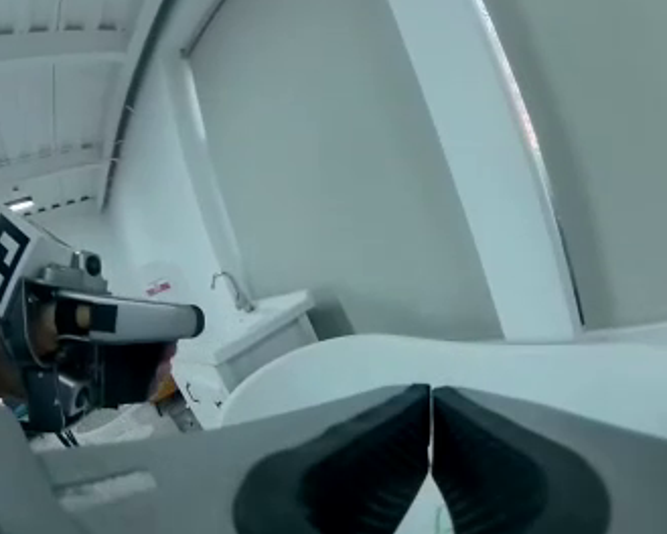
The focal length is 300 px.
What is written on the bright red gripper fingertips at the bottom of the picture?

The fingertips are black, not red.

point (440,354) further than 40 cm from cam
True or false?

true

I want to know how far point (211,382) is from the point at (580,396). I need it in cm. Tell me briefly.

About 132.2 cm, straight-line.

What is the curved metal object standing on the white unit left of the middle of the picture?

It is a faucet.

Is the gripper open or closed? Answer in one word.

Closed

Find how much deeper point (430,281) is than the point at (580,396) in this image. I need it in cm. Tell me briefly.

It's 50.5 cm deeper.

